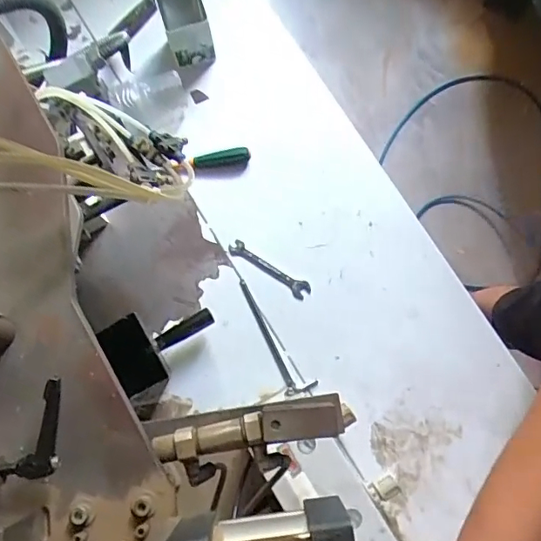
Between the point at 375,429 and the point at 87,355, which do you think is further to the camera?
the point at 375,429

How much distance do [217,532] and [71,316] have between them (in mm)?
203

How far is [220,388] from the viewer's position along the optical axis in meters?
0.72

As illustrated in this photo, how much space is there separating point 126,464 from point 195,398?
12.48 inches

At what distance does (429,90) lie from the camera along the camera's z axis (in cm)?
141.4

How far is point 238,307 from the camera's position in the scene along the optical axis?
0.73 metres

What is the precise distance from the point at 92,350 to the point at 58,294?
0.06 meters

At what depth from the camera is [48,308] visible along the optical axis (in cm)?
42.6

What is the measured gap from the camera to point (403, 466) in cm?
69.4

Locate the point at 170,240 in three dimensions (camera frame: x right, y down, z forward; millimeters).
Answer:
(-148, -44, 765)

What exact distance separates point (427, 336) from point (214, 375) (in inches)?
11.87

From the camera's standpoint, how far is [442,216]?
134.9 cm

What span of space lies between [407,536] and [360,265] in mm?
359

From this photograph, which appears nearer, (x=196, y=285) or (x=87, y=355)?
(x=87, y=355)

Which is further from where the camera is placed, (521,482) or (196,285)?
(196,285)

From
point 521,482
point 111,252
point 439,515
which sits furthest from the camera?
point 111,252

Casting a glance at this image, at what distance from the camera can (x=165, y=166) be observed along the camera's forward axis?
0.59 m

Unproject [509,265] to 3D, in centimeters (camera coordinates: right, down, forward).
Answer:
(62.9, -1.4, 136.6)

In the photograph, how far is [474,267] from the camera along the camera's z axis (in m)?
1.37

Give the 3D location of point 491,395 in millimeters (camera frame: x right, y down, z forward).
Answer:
(302, 171, 708)

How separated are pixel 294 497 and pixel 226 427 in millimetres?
225

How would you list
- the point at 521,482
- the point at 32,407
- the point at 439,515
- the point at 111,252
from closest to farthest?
1. the point at 521,482
2. the point at 32,407
3. the point at 439,515
4. the point at 111,252

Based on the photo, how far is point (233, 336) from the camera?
73.0cm
